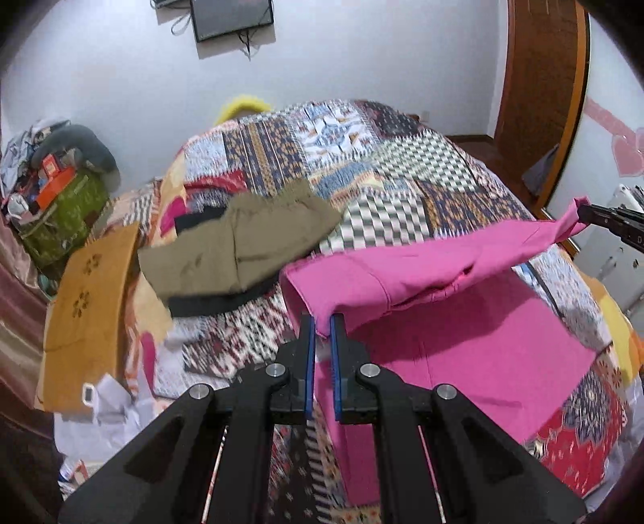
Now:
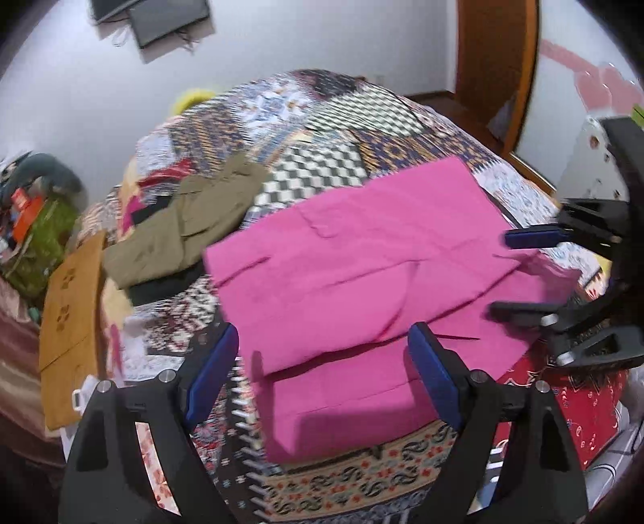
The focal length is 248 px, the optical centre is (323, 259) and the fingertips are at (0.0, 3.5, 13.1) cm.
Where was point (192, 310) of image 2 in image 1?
[242, 337]
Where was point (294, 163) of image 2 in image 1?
[369, 211]
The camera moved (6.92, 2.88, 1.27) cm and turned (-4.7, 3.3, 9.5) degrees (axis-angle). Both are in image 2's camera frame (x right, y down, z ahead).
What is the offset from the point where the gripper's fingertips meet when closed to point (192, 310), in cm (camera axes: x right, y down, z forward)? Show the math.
Same point in image 1: (242, 337)
Lens distortion: too large to triangulate
Depth ≈ 30.6 cm
Right of the camera ≈ -18.2 cm
Down from the camera ≈ 7.0 cm
Offset = (right, down, depth) - fingertips = (-18.2, 7.0, 30.6) - (0.0, 3.5, 13.1) = (-18.2, 3.5, 17.5) cm
Between the fingers? no
